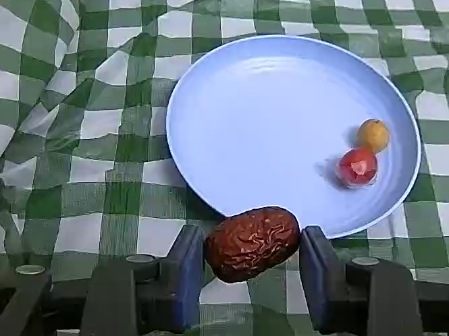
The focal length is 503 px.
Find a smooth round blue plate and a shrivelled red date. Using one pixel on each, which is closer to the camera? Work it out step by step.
Smooth round blue plate: at (270, 124), depth ~ 40.8 cm
Shrivelled red date: at (252, 243), depth ~ 13.6 cm
Depths: 13.6 < 40.8
Closer to the camera: shrivelled red date
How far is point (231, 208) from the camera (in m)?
0.352
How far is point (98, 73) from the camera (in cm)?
41.1
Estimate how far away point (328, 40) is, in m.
0.474
